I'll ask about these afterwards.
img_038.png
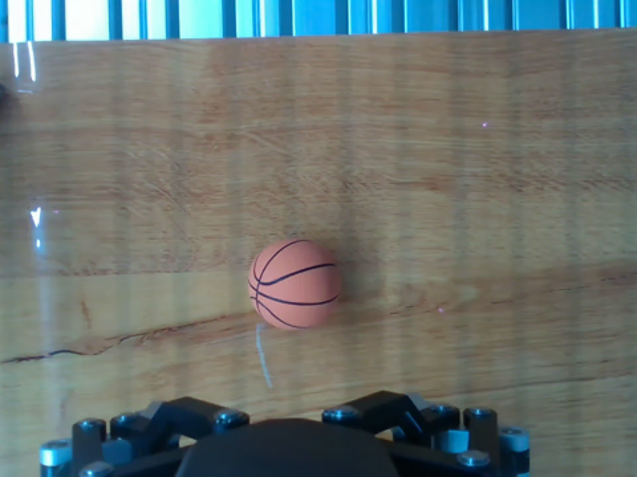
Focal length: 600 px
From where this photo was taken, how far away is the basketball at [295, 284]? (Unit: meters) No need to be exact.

0.37m

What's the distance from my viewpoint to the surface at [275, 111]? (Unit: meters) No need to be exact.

0.42m

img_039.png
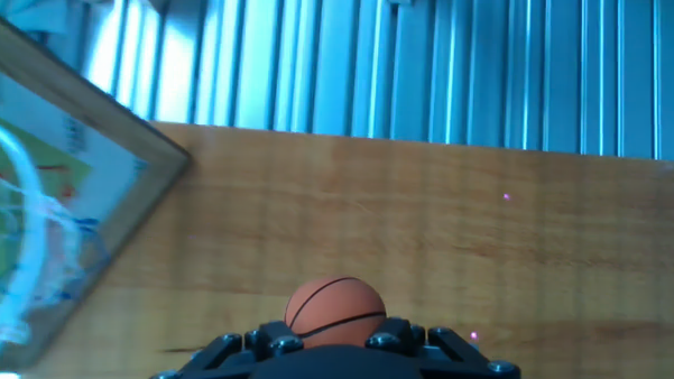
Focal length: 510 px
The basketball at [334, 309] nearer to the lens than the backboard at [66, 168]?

yes

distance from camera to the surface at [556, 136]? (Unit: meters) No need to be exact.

0.53m

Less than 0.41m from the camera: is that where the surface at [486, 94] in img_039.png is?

no

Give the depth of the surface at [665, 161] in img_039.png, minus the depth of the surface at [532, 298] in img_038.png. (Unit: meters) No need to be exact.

0.09m

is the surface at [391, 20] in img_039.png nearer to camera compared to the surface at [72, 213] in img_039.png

no

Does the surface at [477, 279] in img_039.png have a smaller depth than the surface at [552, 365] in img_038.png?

no

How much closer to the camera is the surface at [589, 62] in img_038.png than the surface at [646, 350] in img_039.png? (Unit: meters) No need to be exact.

0.07m

